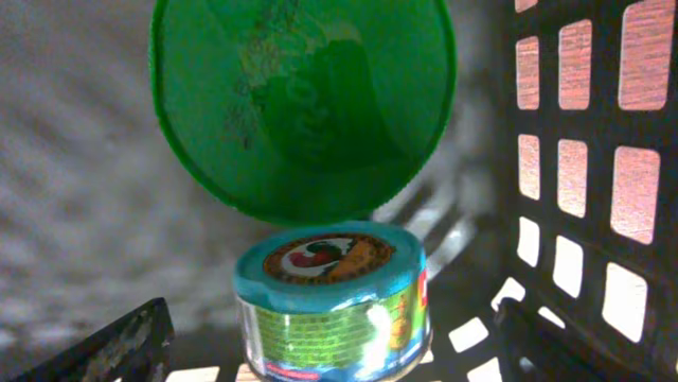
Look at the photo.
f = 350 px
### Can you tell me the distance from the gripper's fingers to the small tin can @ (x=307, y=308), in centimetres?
about 0.9 centimetres

